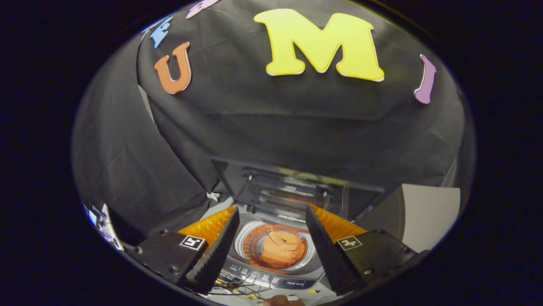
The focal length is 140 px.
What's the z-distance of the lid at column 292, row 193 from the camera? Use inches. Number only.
9.5
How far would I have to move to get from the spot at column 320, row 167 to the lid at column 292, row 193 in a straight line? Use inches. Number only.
18.5
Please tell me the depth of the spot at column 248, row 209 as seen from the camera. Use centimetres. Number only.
37.1
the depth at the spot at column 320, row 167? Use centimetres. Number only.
66.7
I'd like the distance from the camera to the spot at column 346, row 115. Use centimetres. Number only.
42.1
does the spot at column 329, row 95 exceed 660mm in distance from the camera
No
